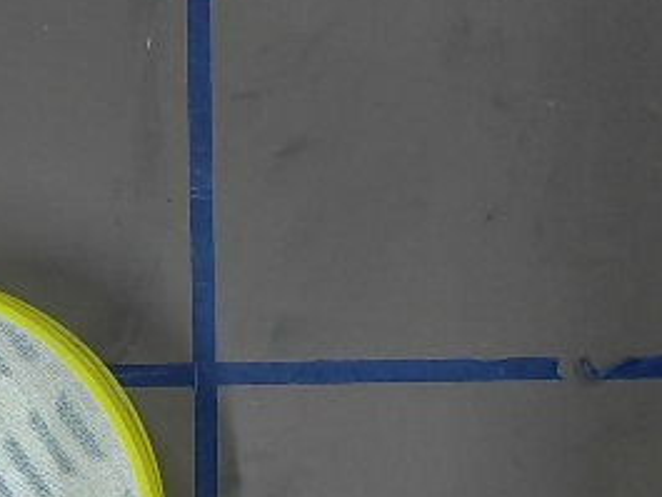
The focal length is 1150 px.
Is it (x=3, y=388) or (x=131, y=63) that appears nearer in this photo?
(x=3, y=388)

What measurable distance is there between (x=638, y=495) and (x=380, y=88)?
0.211 m

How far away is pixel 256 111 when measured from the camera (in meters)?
0.508

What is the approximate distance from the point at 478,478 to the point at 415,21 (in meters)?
0.200

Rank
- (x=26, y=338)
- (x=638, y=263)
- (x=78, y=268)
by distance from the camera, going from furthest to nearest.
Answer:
(x=638, y=263), (x=78, y=268), (x=26, y=338)

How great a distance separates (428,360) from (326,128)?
11.0cm

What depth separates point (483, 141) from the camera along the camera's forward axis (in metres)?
0.519

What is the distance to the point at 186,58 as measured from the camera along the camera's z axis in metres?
0.505

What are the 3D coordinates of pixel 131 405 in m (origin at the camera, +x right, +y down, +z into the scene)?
(-0.084, 0.066, 0.479)

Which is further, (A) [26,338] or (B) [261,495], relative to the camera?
(B) [261,495]

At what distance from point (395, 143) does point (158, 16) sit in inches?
4.57

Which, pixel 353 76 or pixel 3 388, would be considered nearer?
pixel 3 388

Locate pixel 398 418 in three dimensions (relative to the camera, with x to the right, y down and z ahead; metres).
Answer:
(0.029, 0.074, 0.508)

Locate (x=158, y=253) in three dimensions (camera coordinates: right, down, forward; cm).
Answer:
(-7.4, 0.2, 49.8)

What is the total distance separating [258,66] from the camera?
1.670 ft

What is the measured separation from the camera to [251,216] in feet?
1.656

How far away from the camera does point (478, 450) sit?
511mm

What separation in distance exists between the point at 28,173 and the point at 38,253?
0.035 metres

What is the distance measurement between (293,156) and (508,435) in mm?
154

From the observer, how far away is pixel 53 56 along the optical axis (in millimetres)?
498

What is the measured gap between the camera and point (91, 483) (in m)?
0.467

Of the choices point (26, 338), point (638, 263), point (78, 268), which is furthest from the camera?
point (638, 263)

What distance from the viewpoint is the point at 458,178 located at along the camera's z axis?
0.517m
